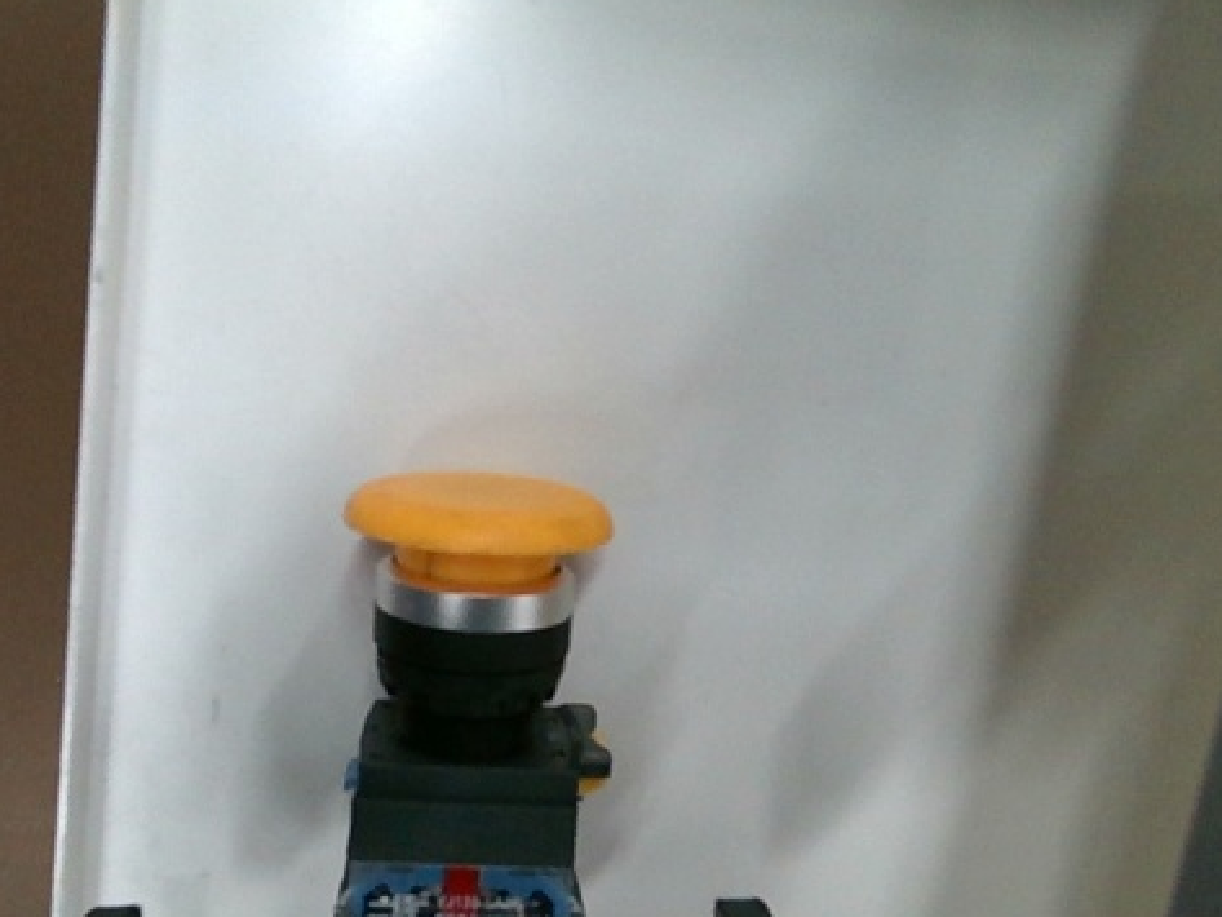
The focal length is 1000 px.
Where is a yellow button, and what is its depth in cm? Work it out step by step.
Pixel: (466, 530)
Edge pixels: (357, 532), (611, 532)
Size in the image = 611 - 357 = 254 px
Real size: about 4.1 cm
Distance = focal length * real size / size in the image = 1000 * 4.1 / 254 = 16.1 cm
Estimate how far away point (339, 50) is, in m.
0.161
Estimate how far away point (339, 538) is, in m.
0.179
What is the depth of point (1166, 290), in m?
0.179
